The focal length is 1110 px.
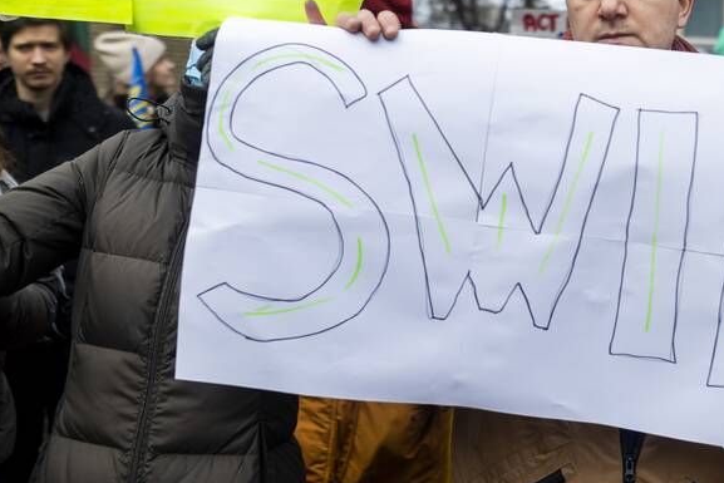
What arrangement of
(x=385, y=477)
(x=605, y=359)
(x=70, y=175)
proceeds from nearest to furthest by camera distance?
(x=605, y=359) < (x=70, y=175) < (x=385, y=477)

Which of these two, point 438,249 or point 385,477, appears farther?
point 385,477

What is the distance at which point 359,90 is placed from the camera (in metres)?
1.73

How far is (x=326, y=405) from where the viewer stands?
2664 millimetres

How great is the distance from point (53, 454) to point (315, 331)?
532mm

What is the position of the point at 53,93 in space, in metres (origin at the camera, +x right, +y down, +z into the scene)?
(-1.13, -0.55, 4.16)

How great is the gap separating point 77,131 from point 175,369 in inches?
100

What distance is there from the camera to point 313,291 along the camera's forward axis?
172 centimetres

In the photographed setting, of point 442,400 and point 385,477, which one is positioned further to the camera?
point 385,477

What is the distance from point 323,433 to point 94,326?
92 cm

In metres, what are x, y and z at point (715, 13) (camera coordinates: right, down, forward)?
(3.72, -2.40, 11.27)

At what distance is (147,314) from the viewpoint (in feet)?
6.11

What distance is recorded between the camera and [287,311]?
1.72m

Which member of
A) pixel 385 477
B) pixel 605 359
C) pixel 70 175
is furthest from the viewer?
pixel 385 477

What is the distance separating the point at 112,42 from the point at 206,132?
5.49 meters

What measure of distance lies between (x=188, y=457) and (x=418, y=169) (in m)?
0.61

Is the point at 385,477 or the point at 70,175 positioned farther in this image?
the point at 385,477

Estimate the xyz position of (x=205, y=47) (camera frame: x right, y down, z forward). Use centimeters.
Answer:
(-25, -31, 177)

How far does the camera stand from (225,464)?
186 centimetres

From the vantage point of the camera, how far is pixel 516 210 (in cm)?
169

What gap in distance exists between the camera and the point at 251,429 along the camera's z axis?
188 cm

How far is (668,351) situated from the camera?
1.64 metres

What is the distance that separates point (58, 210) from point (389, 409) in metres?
1.02
